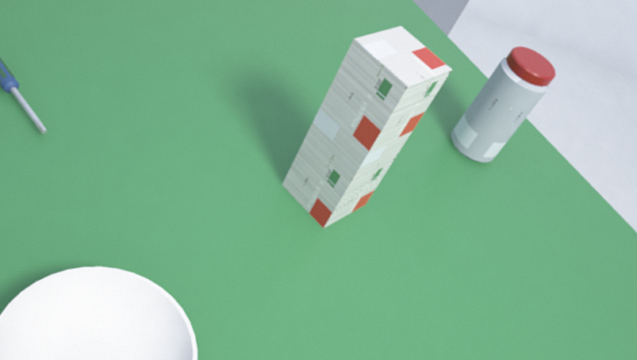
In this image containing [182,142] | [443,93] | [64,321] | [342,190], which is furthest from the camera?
[443,93]

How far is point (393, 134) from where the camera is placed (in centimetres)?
59.6

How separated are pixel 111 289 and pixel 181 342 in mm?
69

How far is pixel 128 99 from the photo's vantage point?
68.2 centimetres

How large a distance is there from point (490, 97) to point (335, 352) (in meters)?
0.390

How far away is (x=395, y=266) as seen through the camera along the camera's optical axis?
66.1 centimetres

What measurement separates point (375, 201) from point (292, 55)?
0.839 ft

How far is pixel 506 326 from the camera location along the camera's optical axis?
661mm

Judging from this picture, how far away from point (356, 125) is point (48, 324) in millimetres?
302

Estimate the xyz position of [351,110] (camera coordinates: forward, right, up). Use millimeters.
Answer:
(582, 30, 63)

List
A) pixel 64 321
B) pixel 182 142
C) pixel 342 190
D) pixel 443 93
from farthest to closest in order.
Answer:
1. pixel 443 93
2. pixel 182 142
3. pixel 342 190
4. pixel 64 321

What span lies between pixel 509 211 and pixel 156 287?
0.476m

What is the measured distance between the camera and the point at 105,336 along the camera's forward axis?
0.489 m

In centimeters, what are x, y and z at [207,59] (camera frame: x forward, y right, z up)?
(78.1, -13.5, 14.7)

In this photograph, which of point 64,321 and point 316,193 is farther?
point 316,193

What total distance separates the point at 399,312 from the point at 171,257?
223 mm

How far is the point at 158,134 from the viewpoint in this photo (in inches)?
26.11

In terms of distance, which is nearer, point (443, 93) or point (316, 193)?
point (316, 193)

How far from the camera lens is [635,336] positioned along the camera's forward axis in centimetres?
72.5

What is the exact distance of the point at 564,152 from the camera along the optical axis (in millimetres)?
2615

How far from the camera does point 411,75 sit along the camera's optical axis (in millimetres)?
545

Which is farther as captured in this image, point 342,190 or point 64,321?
point 342,190

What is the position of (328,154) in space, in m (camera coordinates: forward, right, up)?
(0.619, 0.010, 0.025)
